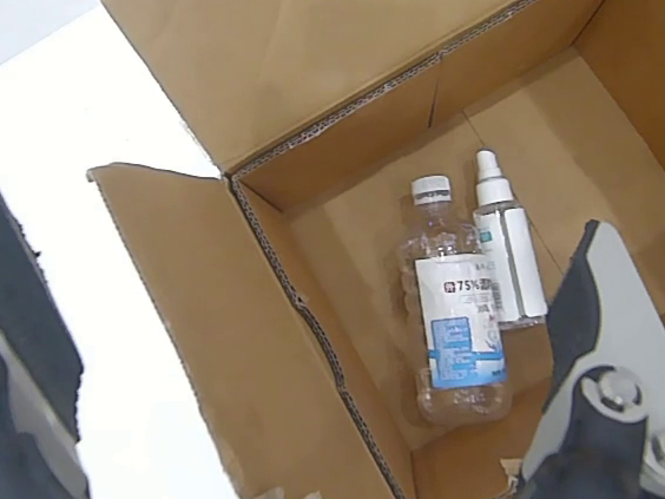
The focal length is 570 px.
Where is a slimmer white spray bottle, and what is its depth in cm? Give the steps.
Pixel: (500, 217)
Opposite edges: (484, 150), (526, 326)
Size in pixels = sqrt((526 - 484)^2 + (326 - 150)^2) = 181 px
True size: about 13.9 cm
Distance from the camera = focal length * true size / size in pixels = 570 * 13.9 / 181 = 43.8 cm
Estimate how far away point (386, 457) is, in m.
0.32
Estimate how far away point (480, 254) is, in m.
0.42
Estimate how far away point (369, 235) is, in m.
0.48
